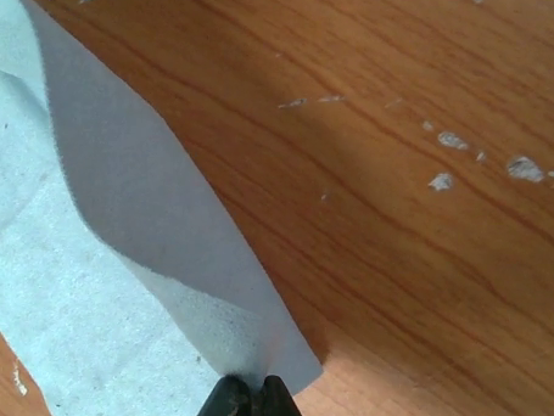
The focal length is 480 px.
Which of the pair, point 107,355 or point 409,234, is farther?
point 107,355

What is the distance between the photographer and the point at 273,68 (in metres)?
0.12

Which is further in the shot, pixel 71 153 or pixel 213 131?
pixel 213 131

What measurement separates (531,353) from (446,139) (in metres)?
0.05

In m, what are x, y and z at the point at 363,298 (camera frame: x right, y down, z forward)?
(0.020, 0.022, 0.114)

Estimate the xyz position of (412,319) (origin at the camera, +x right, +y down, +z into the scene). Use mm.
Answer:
(31, 26, 112)

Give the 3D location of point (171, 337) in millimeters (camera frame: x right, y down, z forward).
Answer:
(-29, 36, 127)

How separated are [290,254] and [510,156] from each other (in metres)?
0.05

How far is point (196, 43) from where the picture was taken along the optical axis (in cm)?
12.0

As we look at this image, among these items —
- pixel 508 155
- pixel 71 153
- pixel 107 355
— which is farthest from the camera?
pixel 107 355

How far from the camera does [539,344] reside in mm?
106

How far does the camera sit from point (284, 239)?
11.8 cm

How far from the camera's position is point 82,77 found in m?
0.08

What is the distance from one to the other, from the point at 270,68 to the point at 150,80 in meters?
0.03

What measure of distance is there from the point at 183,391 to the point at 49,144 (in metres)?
0.08

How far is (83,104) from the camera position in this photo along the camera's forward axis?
0.08m

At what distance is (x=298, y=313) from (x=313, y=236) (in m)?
0.02

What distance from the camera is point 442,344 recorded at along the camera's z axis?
0.11 meters

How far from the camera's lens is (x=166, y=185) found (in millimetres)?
89

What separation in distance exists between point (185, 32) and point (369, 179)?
0.06 meters

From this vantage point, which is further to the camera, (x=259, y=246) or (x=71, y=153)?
(x=259, y=246)

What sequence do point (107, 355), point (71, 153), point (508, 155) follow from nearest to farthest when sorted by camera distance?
point (71, 153) → point (508, 155) → point (107, 355)

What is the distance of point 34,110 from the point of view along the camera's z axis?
133 mm
